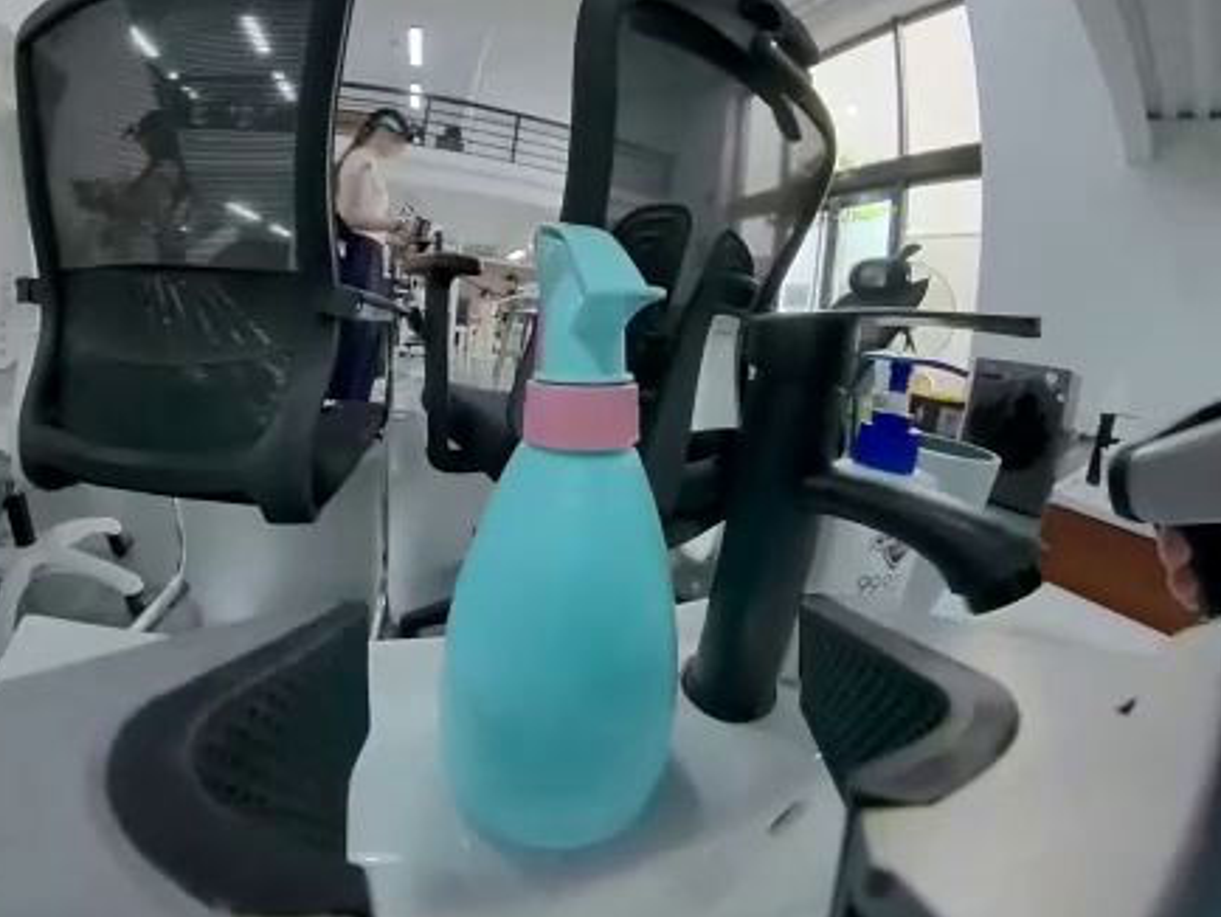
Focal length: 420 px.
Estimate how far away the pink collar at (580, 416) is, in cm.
10.4
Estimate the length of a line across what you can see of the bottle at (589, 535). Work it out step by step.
True size ≈ 5.0 cm
Endpoints: (474, 535), (662, 535)
Apparent size = 662 - 474 = 188 px
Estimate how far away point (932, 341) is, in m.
2.524
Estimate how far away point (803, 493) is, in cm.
15.0
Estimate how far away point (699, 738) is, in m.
0.154
